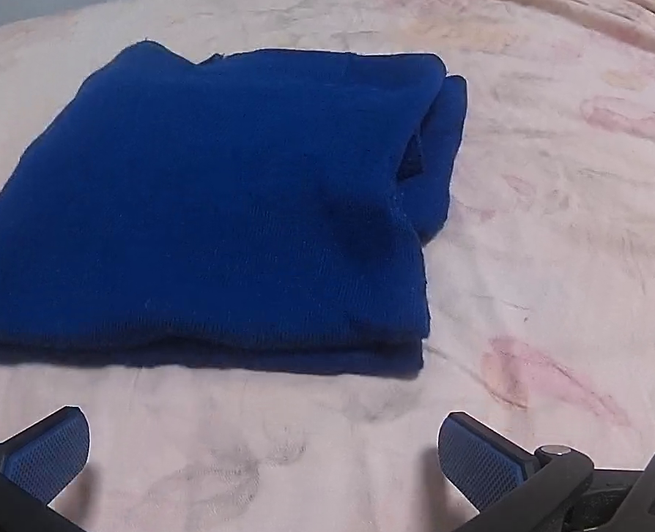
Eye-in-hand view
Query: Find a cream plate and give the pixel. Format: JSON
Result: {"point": null}
Query: How far do you reckon point column 640, row 362 is from point column 476, row 159 (centimetres)? Format: JSON
Result: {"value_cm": 14.7}
Query: How far does point column 495, row 328 lie from the point of view of this shot (centimetres)? Format: JSON
Result: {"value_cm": 19.7}
Query: Point to the garment, then give the depth in centimetres. Format: JSON
Result: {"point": [220, 213], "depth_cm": 21.9}
